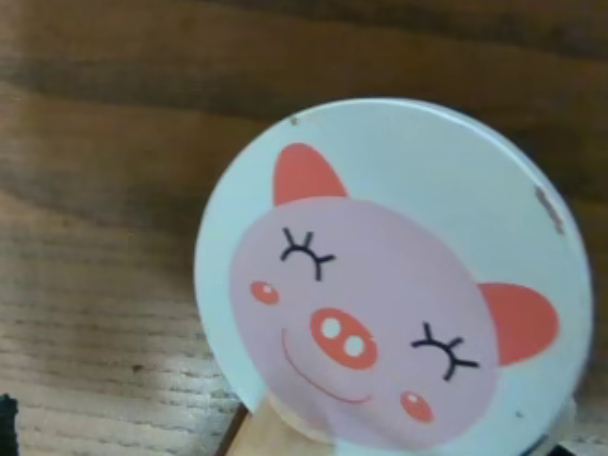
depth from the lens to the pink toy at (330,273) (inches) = 2.8
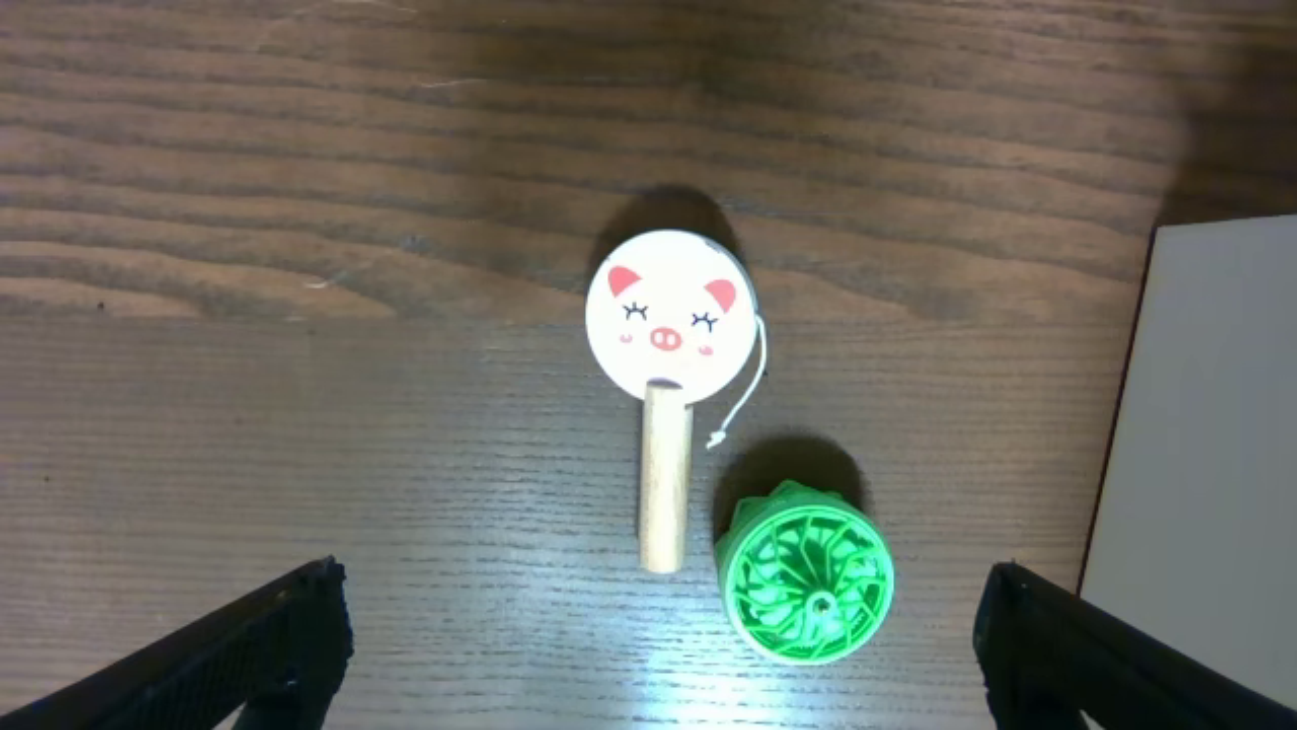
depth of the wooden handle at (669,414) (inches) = 7.5
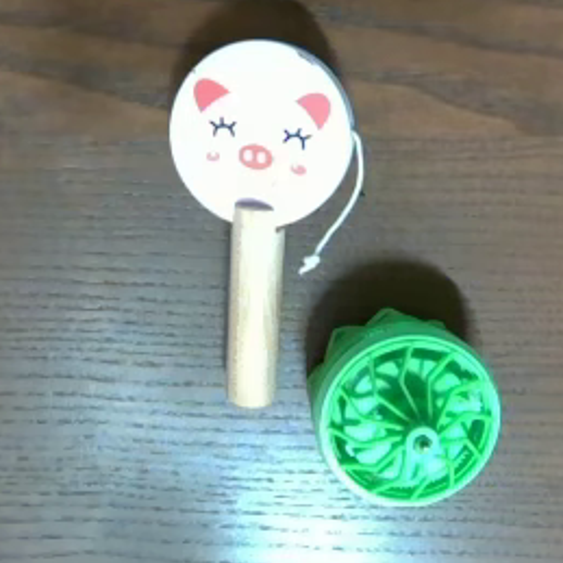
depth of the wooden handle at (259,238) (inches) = 7.5
